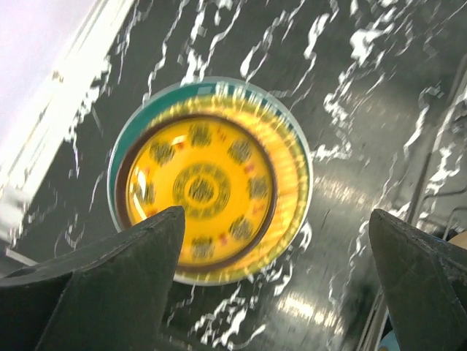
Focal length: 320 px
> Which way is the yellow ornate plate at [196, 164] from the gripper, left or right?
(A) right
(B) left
B
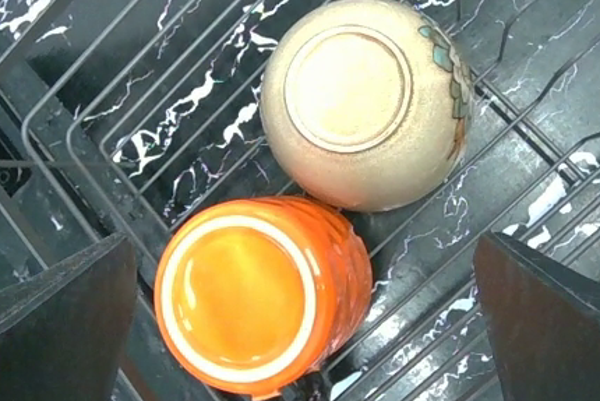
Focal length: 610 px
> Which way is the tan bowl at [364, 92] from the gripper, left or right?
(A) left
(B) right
B
